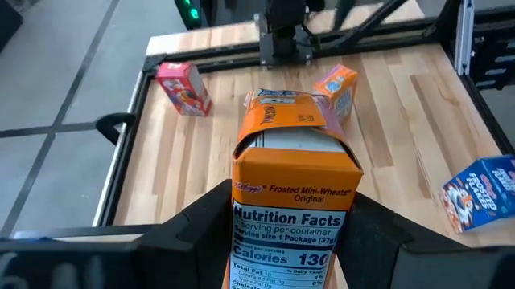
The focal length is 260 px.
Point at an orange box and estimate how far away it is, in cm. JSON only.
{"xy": [298, 173], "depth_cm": 7.3}
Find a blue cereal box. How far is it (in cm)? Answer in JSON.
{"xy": [478, 193], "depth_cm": 34.9}
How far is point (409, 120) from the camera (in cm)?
52.0
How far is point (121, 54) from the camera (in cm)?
229.5
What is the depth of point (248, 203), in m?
0.08
